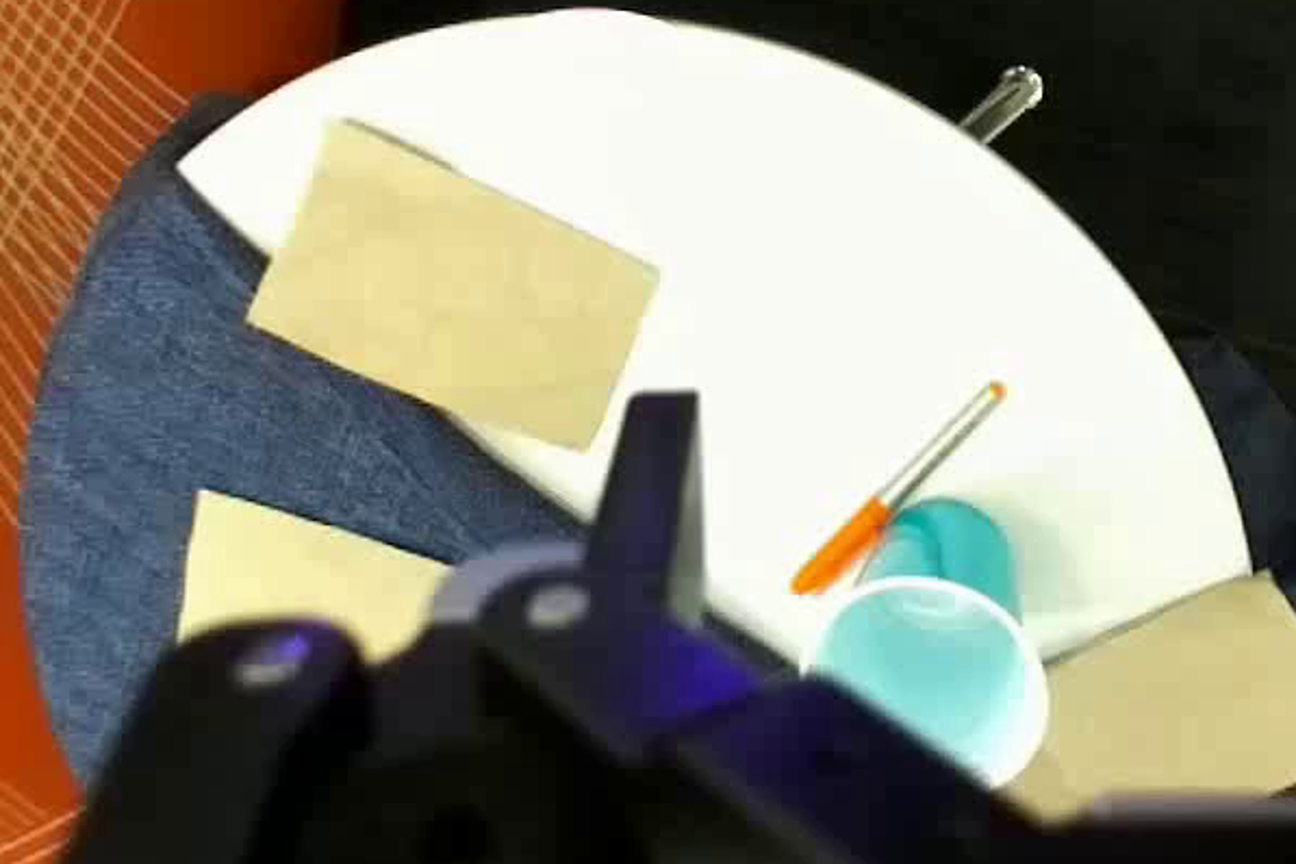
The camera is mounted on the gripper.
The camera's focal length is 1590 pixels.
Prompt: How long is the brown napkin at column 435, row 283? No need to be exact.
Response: about 160 millimeters

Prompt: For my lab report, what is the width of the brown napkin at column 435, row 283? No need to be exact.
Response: about 105 millimeters

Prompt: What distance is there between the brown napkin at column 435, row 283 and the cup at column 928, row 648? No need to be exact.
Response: about 280 millimeters

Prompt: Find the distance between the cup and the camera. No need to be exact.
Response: about 733 millimeters

